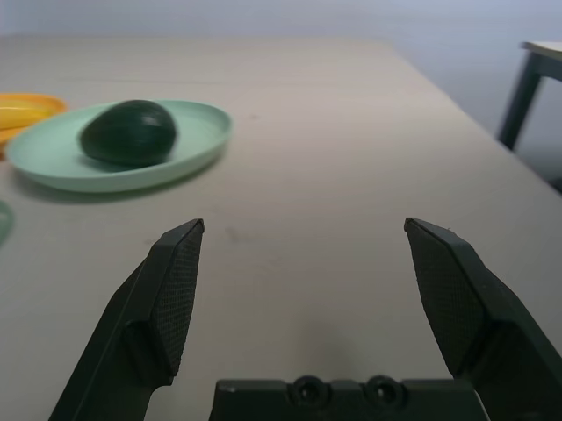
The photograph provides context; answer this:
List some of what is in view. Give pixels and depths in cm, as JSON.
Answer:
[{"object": "avocado", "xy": [128, 132], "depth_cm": 25.1}]

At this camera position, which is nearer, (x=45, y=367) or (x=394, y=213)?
(x=45, y=367)

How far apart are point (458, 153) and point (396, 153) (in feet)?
0.19

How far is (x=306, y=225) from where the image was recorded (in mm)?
227

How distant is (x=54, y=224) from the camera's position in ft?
0.74

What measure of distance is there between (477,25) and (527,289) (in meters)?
0.81

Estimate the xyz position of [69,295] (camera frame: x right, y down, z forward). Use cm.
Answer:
(-10.7, 4.4, 17.8)

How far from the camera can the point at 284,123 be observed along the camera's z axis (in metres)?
0.37

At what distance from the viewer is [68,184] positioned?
238 millimetres

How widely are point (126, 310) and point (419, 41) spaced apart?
0.90 m

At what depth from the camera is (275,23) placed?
0.77 m

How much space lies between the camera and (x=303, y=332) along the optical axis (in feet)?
0.53

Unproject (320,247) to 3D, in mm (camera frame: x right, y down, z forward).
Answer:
(27, 23, 210)

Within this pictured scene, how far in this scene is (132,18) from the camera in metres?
0.77

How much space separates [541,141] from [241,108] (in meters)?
0.89

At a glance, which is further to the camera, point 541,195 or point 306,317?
point 541,195

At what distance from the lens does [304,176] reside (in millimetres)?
280

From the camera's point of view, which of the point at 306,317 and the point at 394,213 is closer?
the point at 306,317
